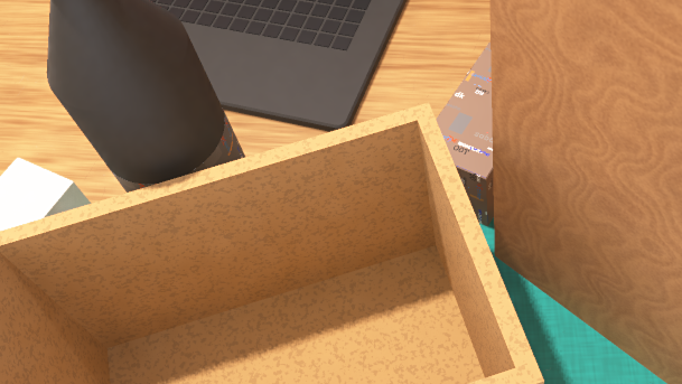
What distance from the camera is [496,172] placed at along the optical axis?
1.742ft

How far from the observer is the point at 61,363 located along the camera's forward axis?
1.811ft

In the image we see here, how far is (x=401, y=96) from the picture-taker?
0.745 metres

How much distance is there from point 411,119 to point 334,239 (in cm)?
13.2

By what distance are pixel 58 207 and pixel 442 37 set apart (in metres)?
0.388

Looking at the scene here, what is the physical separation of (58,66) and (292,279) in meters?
0.249

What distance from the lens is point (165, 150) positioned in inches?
20.10

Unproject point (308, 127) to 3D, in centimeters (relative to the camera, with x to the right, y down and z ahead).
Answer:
(-3.0, -6.1, 74.1)

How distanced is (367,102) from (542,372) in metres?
0.307

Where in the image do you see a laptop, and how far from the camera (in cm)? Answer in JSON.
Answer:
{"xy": [282, 2], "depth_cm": 82.4}

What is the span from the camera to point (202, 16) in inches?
32.79

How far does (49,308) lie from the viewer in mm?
562

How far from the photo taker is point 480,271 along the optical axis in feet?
1.447

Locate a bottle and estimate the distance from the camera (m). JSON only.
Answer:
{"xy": [128, 73], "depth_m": 0.464}

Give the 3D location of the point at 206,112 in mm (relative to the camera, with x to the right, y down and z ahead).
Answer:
(-87, -52, 522)

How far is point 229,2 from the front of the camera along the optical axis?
83.9cm

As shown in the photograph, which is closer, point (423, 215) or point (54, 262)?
point (54, 262)
